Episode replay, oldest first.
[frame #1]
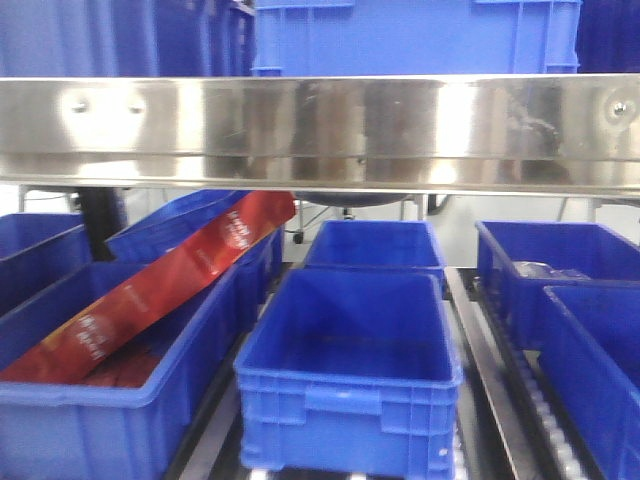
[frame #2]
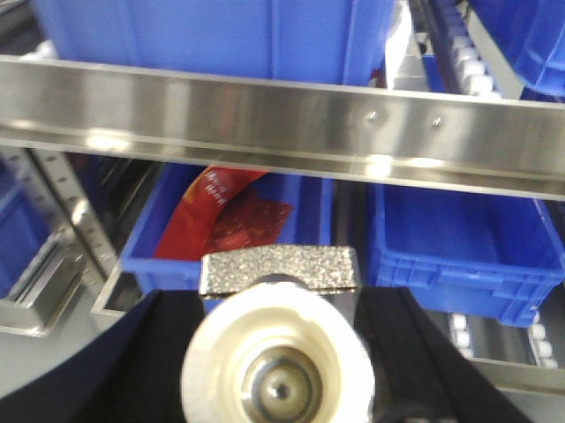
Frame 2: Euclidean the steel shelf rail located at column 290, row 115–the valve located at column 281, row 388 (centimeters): 31.9
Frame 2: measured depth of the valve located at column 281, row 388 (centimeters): 9.8
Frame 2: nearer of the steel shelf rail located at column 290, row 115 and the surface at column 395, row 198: steel shelf rail located at column 290, row 115
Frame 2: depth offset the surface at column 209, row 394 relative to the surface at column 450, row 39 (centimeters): -49.0
